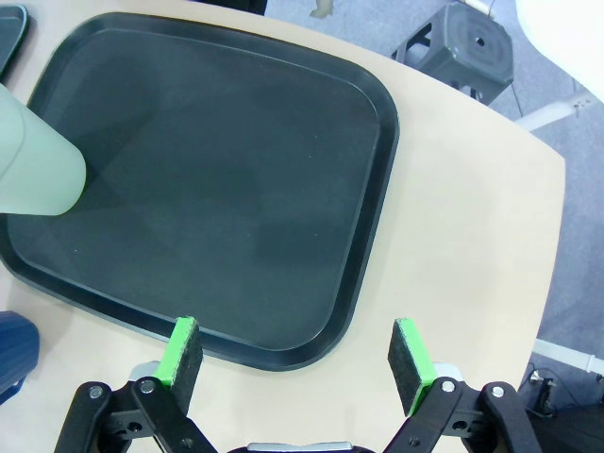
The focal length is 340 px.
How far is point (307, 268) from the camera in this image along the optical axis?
27.3 cm

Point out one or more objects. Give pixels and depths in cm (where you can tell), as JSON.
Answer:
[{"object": "tumbler", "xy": [33, 166], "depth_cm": 16.7}, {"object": "mug", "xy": [14, 356]}, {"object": "grey stool", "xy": [462, 43], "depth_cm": 77.8}]

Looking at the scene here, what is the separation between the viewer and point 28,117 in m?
0.15

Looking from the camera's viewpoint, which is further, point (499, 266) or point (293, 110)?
point (499, 266)

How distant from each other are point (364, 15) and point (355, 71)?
43.98 inches

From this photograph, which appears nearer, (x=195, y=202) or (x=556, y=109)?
(x=195, y=202)

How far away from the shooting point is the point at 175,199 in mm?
261

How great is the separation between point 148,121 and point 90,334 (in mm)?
193

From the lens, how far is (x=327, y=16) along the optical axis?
3.606ft

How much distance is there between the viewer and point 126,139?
25.6 centimetres

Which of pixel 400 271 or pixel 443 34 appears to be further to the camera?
pixel 443 34

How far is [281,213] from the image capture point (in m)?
0.27

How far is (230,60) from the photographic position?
26.8cm

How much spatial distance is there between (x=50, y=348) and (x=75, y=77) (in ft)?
0.84

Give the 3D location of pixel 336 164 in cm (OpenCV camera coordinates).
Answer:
(2.8, -5.8, 27.8)

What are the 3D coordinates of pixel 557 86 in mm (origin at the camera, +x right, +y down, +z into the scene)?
(1260, -732, 1228)

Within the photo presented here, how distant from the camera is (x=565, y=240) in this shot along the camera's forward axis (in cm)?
123.4

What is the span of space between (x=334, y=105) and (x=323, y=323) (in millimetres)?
184
